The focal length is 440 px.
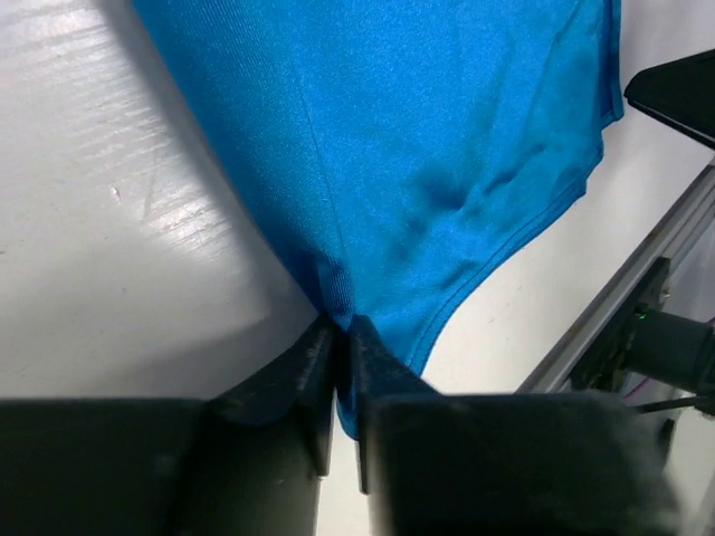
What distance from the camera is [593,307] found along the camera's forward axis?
352mm

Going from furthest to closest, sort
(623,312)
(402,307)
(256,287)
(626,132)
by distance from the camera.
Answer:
(623,312) > (626,132) > (402,307) > (256,287)

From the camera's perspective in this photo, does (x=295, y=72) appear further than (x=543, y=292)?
No

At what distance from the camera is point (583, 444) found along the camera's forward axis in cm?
3.6

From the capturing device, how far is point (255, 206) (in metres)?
0.12

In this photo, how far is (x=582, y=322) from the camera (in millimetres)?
344

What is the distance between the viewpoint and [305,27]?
0.390 ft

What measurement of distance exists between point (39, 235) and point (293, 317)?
75 mm

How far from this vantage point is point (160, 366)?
121mm

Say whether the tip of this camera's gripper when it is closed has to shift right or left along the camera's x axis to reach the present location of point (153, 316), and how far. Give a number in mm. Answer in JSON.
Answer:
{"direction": "left", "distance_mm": 49}

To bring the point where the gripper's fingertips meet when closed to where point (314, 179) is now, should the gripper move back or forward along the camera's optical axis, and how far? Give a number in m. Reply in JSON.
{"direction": "back", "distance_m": 0.022}

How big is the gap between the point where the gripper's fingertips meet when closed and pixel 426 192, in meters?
0.06

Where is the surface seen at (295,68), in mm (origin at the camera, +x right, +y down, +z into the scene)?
(-18, -56, 119)

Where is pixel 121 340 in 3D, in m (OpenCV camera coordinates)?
(-0.062, 0.017, 0.112)

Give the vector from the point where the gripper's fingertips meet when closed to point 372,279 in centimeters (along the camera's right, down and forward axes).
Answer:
(1.0, -1.4, 1.1)

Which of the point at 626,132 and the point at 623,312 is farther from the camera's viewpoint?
the point at 623,312

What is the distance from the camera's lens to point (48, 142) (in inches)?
3.58

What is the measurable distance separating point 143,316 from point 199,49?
6.7 cm

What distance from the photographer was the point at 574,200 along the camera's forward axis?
0.852 ft

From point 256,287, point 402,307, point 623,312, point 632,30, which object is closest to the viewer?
point 256,287

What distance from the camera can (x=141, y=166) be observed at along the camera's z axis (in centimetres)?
10.4

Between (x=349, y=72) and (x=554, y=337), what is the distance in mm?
251

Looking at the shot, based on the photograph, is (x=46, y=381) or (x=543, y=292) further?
(x=543, y=292)

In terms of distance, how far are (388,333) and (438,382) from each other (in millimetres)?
88

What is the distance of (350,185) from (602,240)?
0.26m

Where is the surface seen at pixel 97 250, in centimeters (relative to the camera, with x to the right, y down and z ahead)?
(-6.2, -0.6, 10.3)

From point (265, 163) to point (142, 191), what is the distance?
1.23 inches
